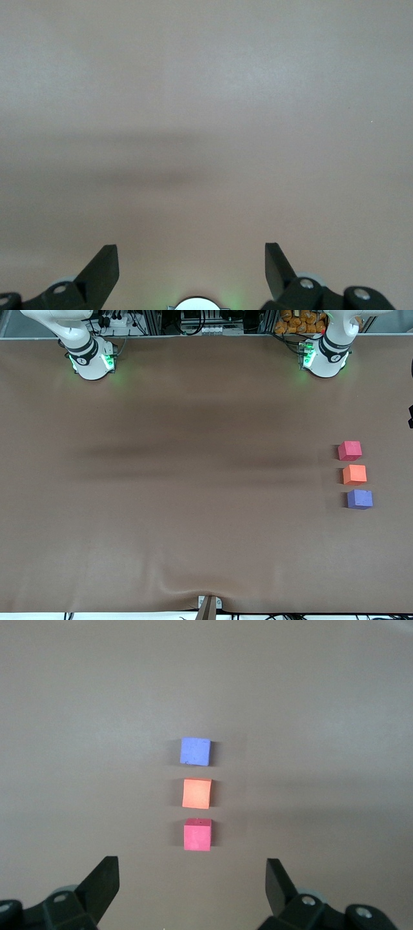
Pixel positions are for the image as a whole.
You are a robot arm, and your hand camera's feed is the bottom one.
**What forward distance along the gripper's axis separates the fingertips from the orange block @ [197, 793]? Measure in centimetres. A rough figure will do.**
40cm

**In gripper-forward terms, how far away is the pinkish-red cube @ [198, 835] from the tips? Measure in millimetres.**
398mm

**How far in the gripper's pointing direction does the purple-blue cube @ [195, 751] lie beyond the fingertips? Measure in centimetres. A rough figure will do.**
40cm

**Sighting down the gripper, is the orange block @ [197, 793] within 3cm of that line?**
yes

